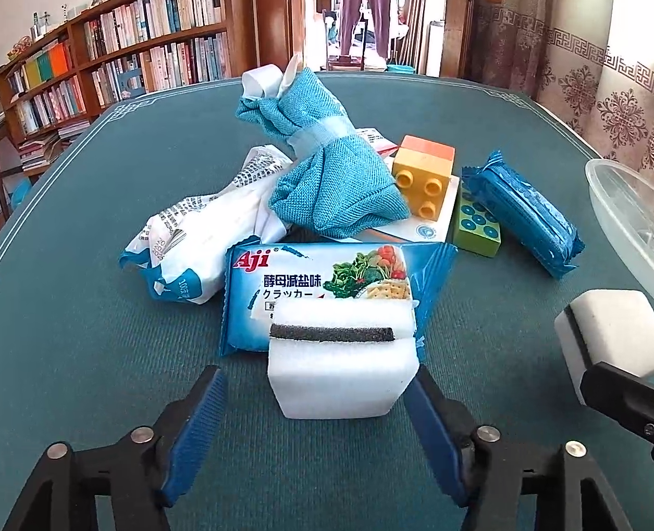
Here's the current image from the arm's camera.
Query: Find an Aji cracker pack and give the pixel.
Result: (331, 279)
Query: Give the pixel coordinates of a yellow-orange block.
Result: (422, 177)
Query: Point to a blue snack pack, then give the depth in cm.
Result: (524, 216), 17.1 cm
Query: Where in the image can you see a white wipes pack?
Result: (206, 226)
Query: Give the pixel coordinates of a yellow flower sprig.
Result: Yellow flower sprig not visible
